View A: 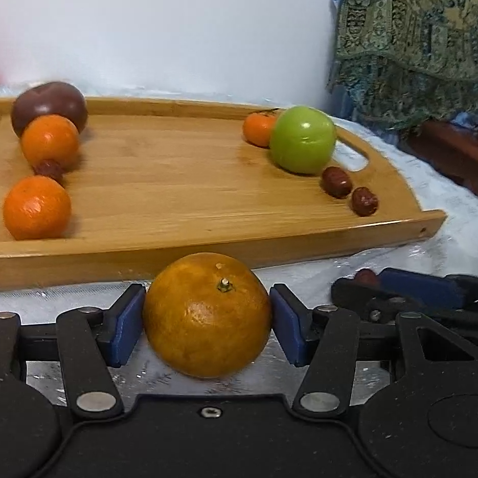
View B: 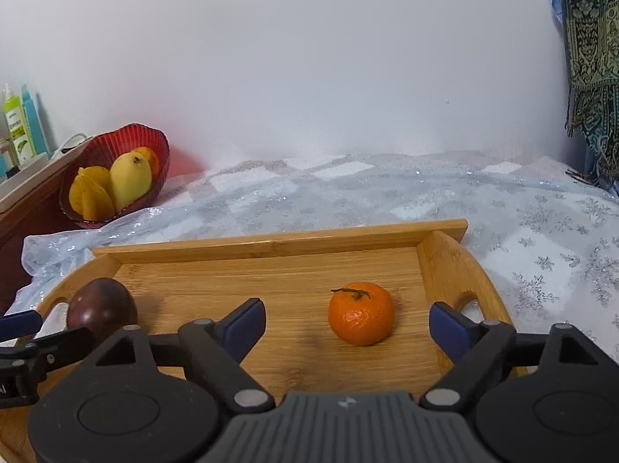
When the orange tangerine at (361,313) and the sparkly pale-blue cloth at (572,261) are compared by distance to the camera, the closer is the orange tangerine.
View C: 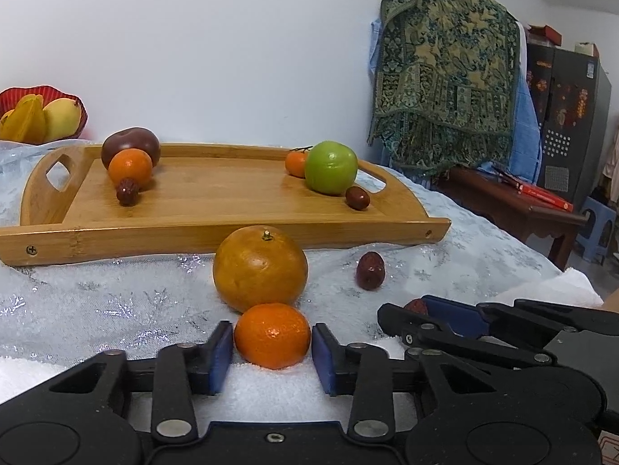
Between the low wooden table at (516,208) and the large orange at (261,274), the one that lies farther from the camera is the low wooden table.
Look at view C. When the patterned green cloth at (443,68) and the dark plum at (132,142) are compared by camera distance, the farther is the patterned green cloth.
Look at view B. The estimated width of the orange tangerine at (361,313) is 0.040 m.
